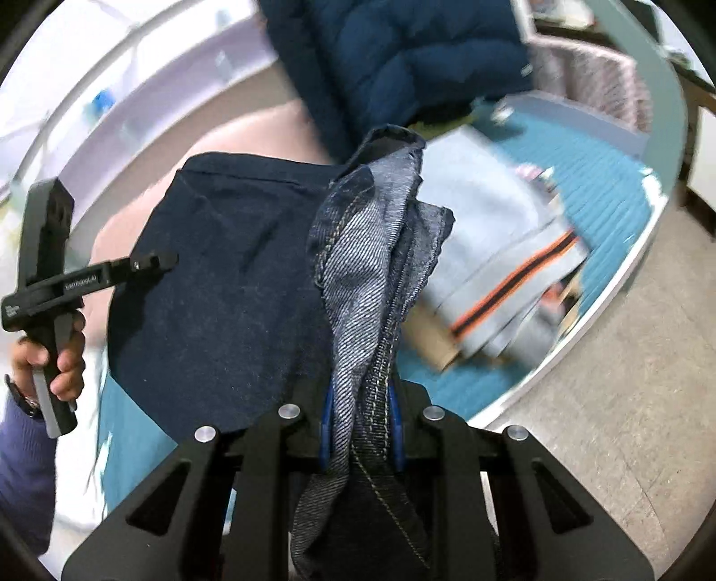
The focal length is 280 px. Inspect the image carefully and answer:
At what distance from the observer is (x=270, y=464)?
5.5cm

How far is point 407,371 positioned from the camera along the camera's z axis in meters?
0.300

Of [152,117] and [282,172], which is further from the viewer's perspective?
[152,117]

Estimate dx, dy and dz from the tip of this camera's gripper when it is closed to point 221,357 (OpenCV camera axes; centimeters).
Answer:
(-8.5, 0.3, 2.1)

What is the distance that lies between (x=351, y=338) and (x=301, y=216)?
120 mm

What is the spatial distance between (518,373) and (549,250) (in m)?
0.138

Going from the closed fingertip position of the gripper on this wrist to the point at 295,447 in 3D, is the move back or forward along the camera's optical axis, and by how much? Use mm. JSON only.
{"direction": "back", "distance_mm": 64}

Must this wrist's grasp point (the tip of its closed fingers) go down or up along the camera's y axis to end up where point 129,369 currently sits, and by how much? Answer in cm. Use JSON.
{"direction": "down", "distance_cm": 2.6}

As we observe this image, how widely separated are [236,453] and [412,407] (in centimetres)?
5.6

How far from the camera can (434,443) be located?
6.7 centimetres

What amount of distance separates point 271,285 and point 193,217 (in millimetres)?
118

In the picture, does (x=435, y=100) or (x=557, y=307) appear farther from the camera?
(x=435, y=100)

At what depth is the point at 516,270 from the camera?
0.767ft

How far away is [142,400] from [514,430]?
0.744 feet

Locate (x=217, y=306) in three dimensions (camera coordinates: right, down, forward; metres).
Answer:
(-0.094, 0.010, 0.167)

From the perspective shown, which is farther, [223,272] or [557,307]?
[557,307]

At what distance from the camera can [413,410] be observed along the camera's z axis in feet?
0.265

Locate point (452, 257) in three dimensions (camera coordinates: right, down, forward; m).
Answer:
(0.095, -0.035, 0.268)

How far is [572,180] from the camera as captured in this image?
370 millimetres

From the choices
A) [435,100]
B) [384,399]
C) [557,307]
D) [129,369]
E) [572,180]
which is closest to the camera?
[384,399]

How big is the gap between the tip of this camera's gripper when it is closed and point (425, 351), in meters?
0.174

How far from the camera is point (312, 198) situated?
0.192 meters

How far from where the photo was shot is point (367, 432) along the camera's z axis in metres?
0.085

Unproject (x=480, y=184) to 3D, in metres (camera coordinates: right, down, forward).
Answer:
(0.135, -0.118, 0.268)

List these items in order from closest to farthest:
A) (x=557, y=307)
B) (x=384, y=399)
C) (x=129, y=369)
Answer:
1. (x=384, y=399)
2. (x=129, y=369)
3. (x=557, y=307)

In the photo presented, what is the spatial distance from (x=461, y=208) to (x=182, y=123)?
3.411ft

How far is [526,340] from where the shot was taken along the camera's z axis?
8.93 inches
